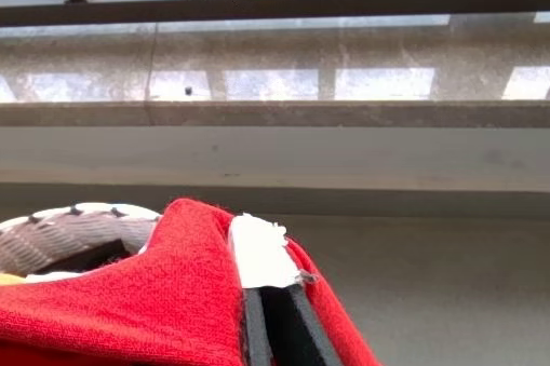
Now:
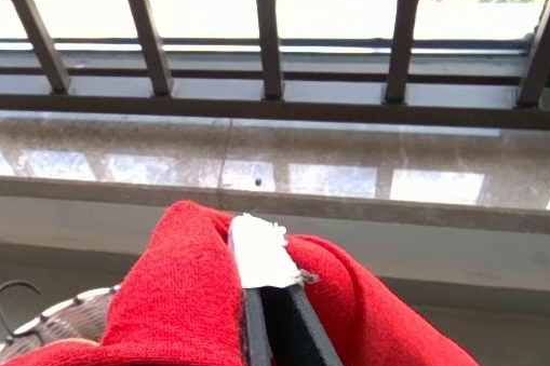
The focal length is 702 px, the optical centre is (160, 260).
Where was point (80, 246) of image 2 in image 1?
[10, 179]
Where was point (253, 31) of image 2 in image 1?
out of view
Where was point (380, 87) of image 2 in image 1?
out of view
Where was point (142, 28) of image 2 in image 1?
out of view
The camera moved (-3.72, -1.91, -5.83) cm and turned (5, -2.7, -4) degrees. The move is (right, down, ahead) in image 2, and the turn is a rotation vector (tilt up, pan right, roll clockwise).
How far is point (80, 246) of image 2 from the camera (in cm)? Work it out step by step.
Match in image 1: (10, 179)
Lens distortion: small
Without the rotation = (10, 179) rotated by (-5, 2.7, 4) degrees = (49, 232)
Shift in x = 49 - 80 = -31 px
Pixels from centre = 49 - 160 = -111 px
Depth = (focal length · move right - pixels from centre · move ahead) / shift = (702 · (-3.72) - (-111) · (-5.83)) / (-31) = (-2611.44 - 647.13) / (-31) = -3258.57 / (-31) = 105.1 cm
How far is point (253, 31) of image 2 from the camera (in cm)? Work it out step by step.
Match in image 1: out of view, so can't triangulate
Depth ≈ 78.0 cm
